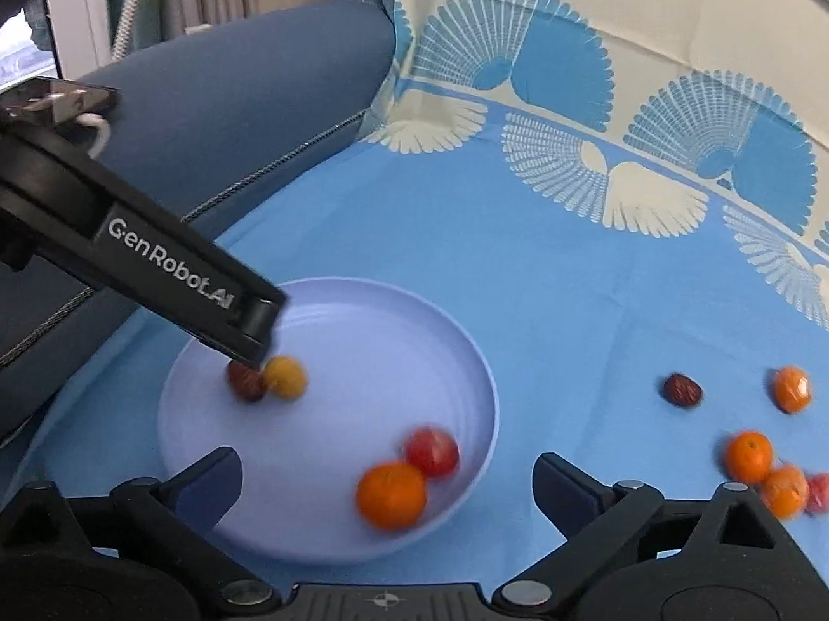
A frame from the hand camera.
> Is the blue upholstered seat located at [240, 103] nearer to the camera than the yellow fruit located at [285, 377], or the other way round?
Going with the yellow fruit.
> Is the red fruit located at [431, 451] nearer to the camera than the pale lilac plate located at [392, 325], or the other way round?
Going with the red fruit.
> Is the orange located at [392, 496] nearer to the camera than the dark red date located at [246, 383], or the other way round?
Going with the orange.
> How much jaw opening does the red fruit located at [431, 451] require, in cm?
roughly 3.2 cm
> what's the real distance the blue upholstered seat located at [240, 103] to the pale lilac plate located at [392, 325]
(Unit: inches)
Just about 9.7 in.
